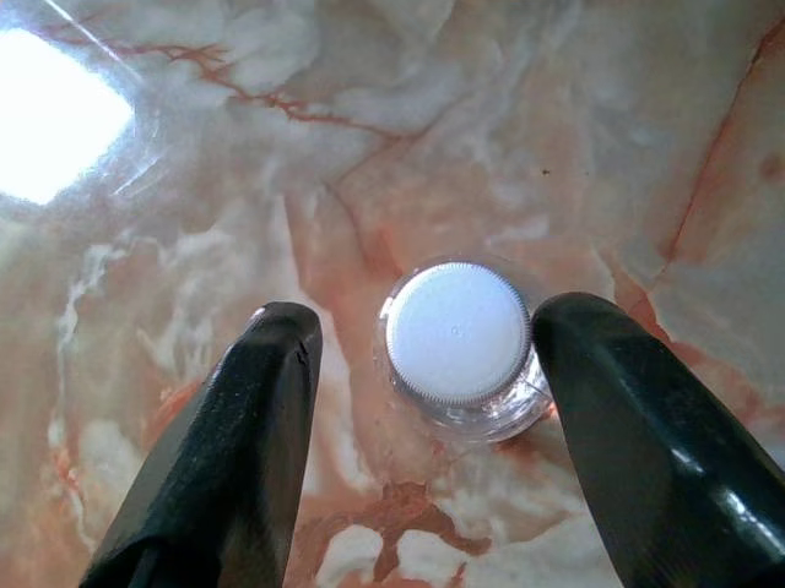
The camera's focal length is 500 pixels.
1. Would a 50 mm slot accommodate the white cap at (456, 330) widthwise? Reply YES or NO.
YES
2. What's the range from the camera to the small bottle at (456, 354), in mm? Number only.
94
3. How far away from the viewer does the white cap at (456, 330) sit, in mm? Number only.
95
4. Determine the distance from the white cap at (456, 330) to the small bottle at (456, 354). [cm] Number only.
0.5
